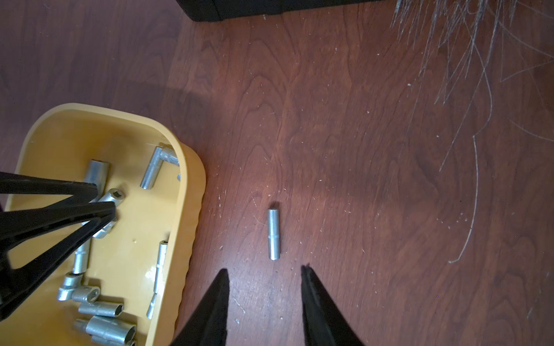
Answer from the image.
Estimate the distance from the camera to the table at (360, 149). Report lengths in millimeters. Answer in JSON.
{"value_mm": 197}
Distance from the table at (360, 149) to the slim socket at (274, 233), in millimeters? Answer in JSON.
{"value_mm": 118}
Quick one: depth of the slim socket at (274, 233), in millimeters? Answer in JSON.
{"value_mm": 192}
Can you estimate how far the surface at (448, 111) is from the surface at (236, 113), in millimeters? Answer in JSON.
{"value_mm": 214}
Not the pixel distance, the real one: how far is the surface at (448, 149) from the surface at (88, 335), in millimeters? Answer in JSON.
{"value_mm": 412}
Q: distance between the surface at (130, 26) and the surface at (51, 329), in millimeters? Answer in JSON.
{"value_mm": 333}
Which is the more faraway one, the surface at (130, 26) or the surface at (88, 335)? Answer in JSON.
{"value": "surface at (130, 26)"}
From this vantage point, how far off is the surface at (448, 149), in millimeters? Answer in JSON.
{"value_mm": 186}
